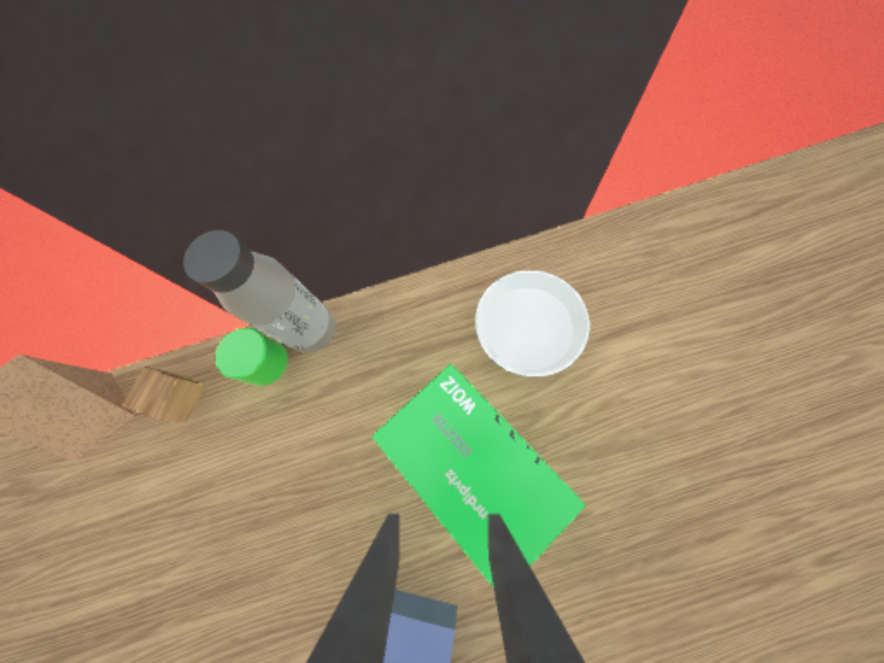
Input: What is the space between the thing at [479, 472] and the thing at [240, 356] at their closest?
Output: Around 116mm.
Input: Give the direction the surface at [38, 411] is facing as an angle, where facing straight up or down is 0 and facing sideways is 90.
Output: Around 55 deg.
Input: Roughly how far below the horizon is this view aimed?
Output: Around 72 deg.
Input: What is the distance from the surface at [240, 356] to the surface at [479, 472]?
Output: Around 198mm.
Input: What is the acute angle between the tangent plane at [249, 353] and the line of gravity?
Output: Around 90 deg.
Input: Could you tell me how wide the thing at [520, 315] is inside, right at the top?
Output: Around 79mm.
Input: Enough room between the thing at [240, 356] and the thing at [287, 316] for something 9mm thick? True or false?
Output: False.
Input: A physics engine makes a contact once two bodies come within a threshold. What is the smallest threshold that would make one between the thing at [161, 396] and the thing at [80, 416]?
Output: Around 18mm.
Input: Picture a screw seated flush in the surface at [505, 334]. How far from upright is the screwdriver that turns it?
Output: Around 0 deg.
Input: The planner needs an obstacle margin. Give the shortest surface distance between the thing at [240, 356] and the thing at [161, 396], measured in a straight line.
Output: Around 30mm.
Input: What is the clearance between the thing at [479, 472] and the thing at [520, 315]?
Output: Around 34mm.
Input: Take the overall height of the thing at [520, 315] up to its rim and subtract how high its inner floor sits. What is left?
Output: Around 15mm.
